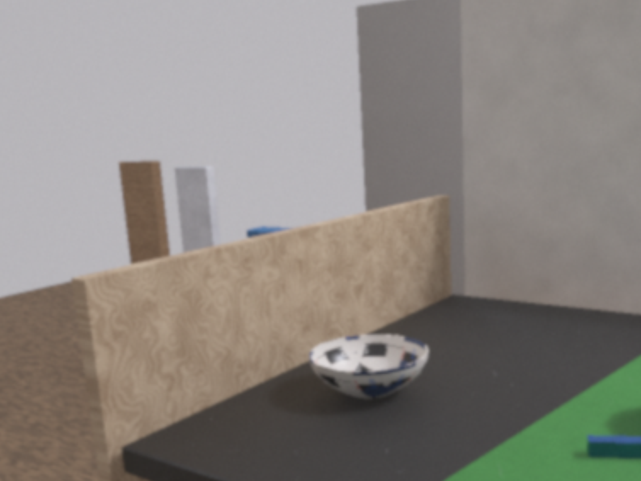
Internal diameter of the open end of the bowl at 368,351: 13 cm
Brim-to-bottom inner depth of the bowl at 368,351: 4 cm
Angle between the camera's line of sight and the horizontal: 9 degrees
